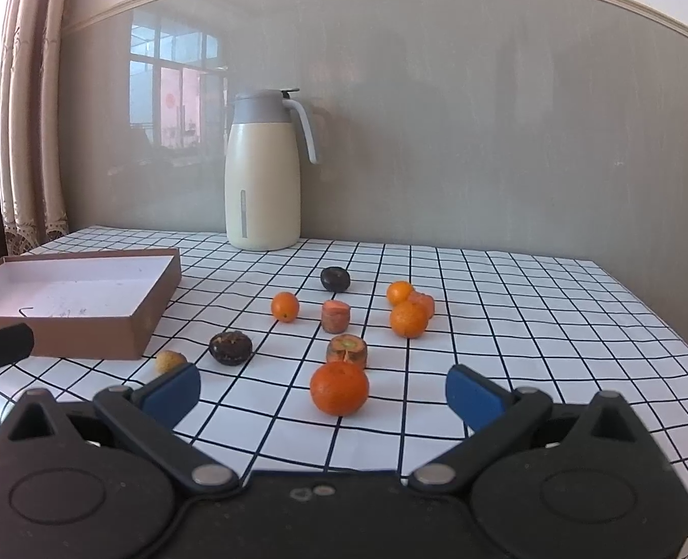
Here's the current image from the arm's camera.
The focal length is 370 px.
the spot at x=99, y=112 distance from lens: 69.9 cm
Euclidean distance the spot at x=165, y=417 to the spot at x=525, y=269: 60.8 cm
the spot at x=396, y=344 / the spot at x=233, y=8 distance: 69.3 cm
camera depth of the spot at x=567, y=143: 58.3 cm
the spot at x=396, y=344 or the spot at x=165, y=417 in front: the spot at x=165, y=417
the spot at x=490, y=249 depth estimate: 67.6 cm
